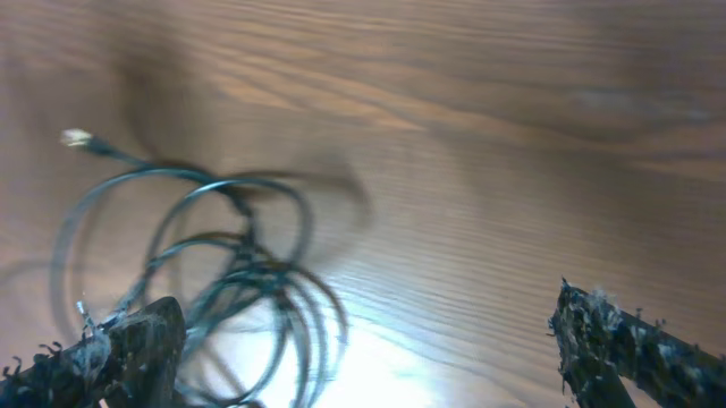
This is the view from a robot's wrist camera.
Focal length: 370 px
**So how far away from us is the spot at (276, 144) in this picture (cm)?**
31.4 cm

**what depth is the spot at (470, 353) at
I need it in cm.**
26.5 cm

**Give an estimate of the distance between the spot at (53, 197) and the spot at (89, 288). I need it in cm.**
9.9 cm

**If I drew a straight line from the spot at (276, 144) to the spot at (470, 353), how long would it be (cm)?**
22.4 cm

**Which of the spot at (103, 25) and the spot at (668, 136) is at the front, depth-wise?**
the spot at (668, 136)

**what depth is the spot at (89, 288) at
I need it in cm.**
33.8 cm

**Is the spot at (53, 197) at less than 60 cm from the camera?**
yes

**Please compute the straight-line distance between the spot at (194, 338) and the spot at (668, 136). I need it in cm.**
39.5 cm

